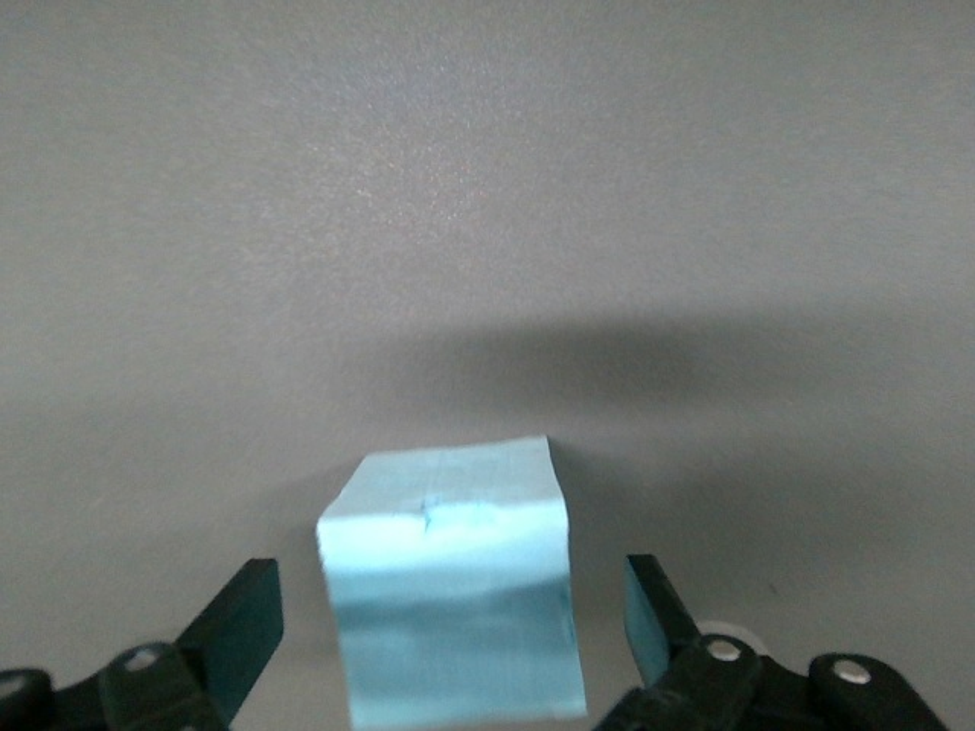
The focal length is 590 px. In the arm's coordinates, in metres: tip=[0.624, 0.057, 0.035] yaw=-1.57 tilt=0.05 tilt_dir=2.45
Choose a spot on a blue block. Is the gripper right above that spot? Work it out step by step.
Blue block: pixel (445, 541)
Where the gripper would land: (455, 595)
Offset right in the picture: about 0.000 m
Offset up in the picture: about 0.025 m
Picture right, in the arm's axes = (cos(yaw), sin(yaw)) = (cos(-1.57), sin(-1.57)) = (0.001, -1.000)
Picture up, in the arm's axes = (-sin(yaw), cos(yaw)) = (1.000, 0.001)
Move = offset right * picture right + offset up * picture up = 0.000 * (0.001, -1.000) + 0.025 * (1.000, 0.001) = (0.025, 0.000) m
Goal = tip + move = (0.624, 0.057) + (0.025, 0.000) = (0.649, 0.057) m
Length of the move = sqrt(0.025^2 + 0.000^2) = 0.025 m
Lined up (within 0.02 m)? 0.025 >= 0.02, so no
